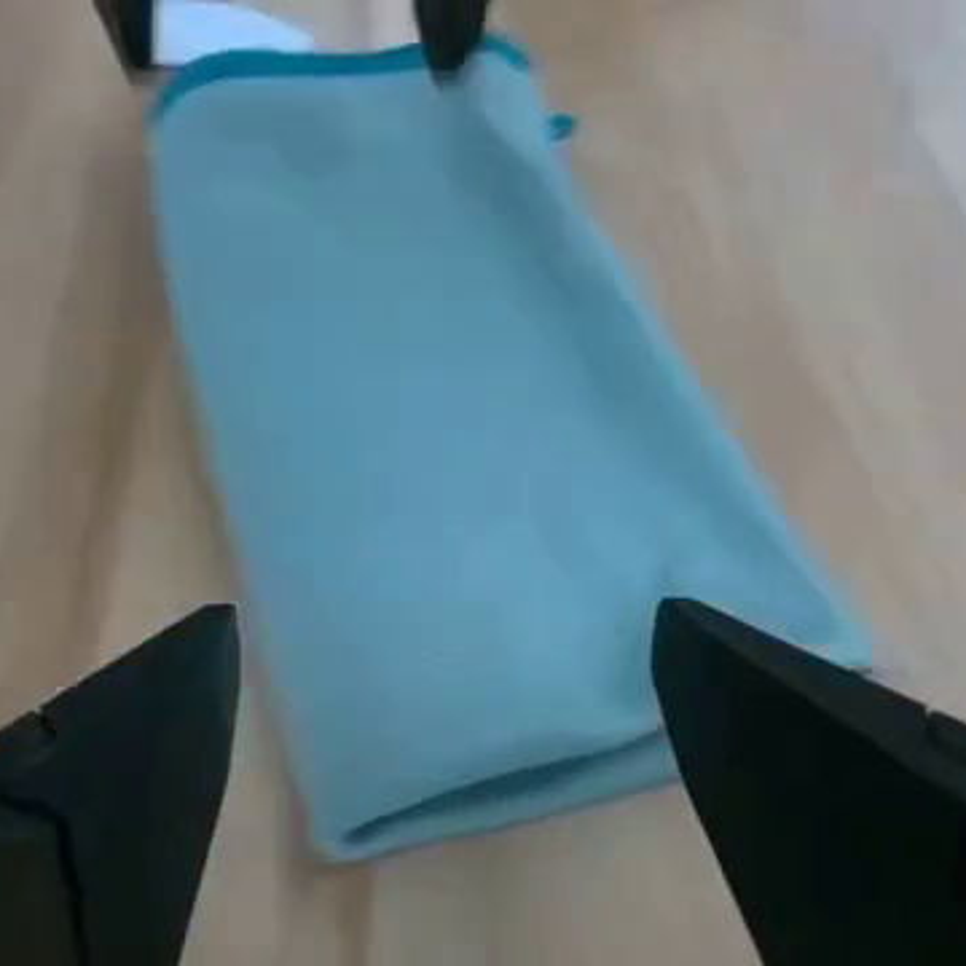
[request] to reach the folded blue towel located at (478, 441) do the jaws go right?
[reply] Yep.
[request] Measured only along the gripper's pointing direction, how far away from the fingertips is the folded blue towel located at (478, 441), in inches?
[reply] About 3.0 inches.
